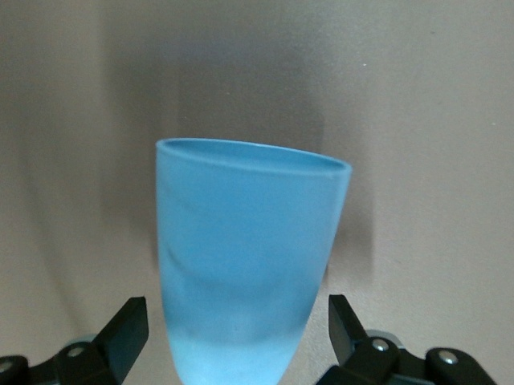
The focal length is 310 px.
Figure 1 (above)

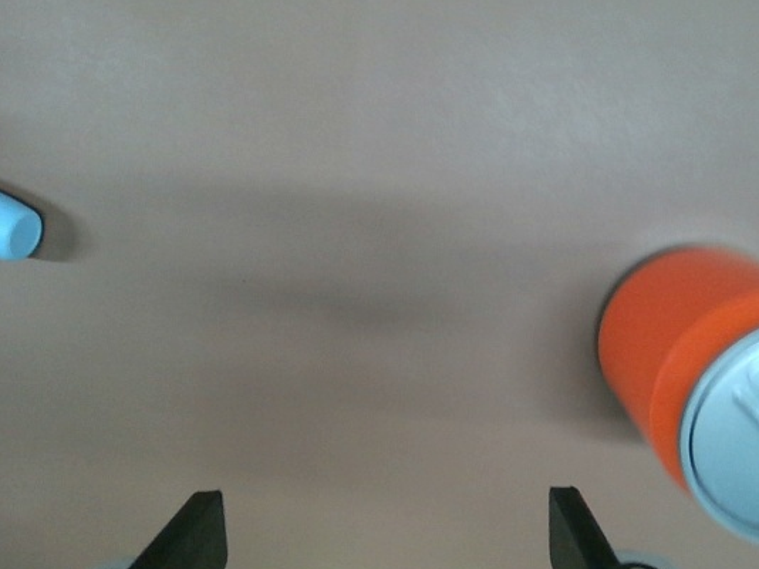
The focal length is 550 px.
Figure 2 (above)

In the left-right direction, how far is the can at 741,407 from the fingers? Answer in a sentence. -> For the fingers to line up with the can at 741,407, the hand should shift 21.3 cm to the right.
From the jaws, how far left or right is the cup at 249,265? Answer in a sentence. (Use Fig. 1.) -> The left/right gap between the gripper fingers and the cup at 249,265 measures 0.6 cm to the right.
